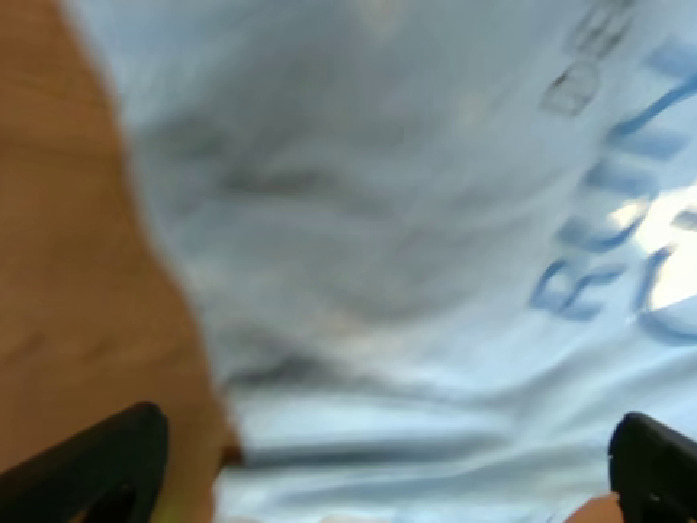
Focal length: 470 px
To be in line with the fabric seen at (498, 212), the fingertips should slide 1.7 inches to the right.
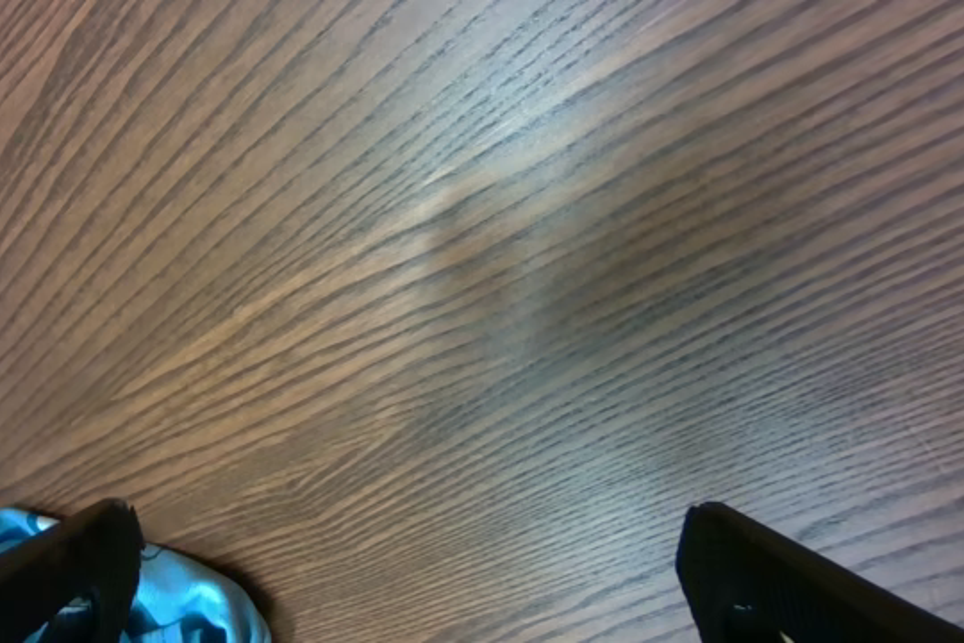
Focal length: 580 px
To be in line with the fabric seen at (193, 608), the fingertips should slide 4.1 inches to the left.
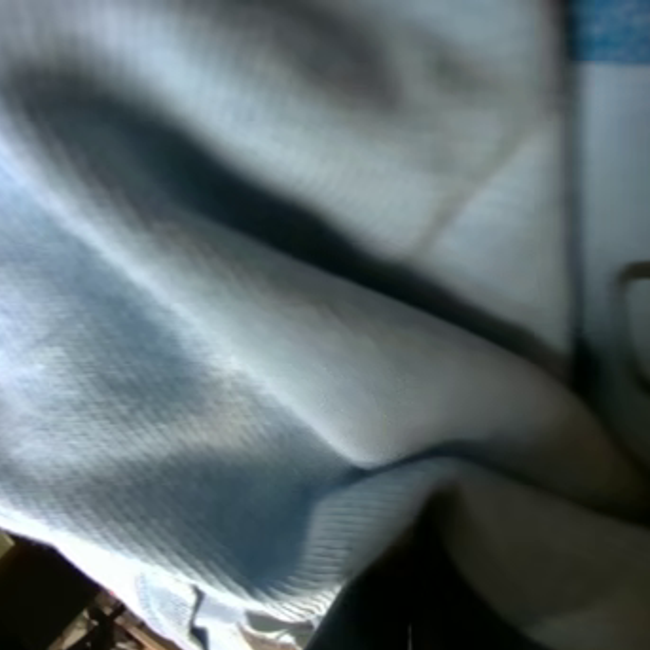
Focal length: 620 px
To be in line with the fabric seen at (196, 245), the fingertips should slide 1.1 inches to the left.
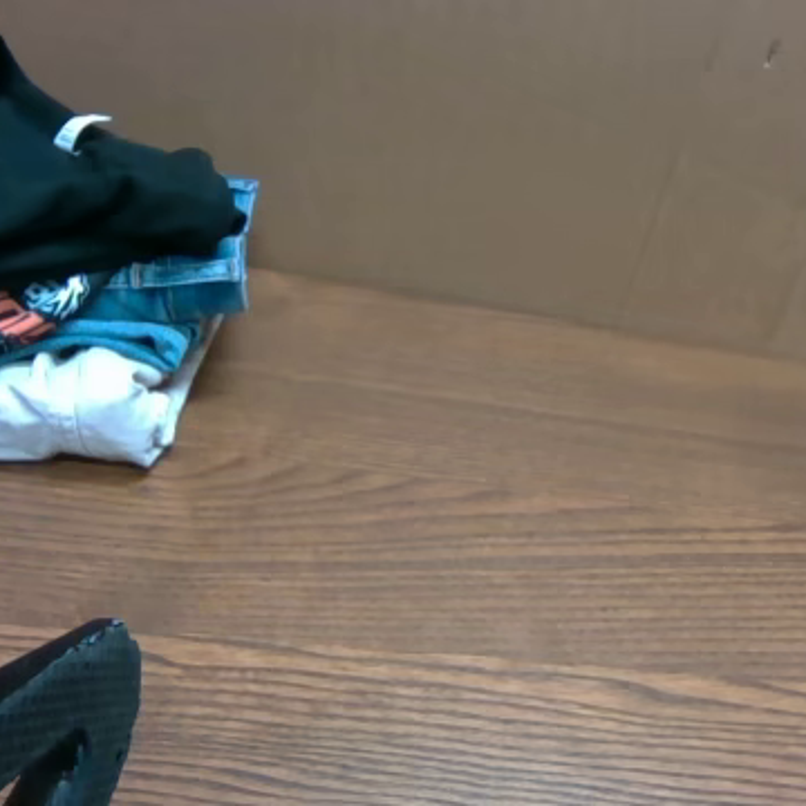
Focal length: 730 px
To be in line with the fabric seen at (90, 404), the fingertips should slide 7.0 inches to the left.
